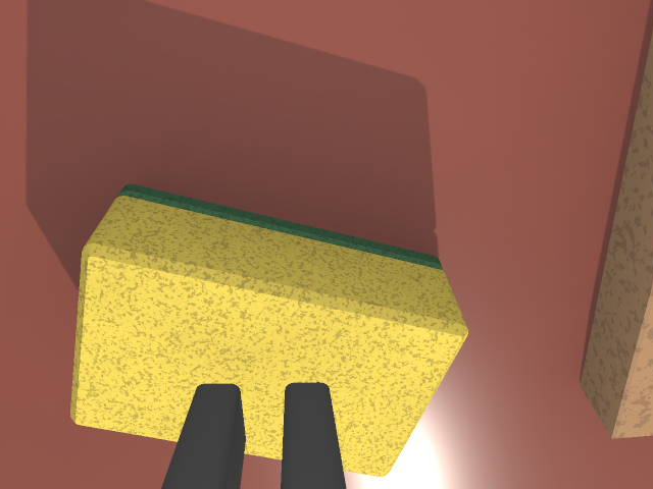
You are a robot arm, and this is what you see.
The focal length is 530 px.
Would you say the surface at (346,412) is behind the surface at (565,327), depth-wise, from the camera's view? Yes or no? no
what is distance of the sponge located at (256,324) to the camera roughly 0.123 m
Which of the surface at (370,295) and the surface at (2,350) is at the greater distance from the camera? the surface at (2,350)
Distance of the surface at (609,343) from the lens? roughly 0.160 m
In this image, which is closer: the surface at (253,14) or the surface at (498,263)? the surface at (253,14)
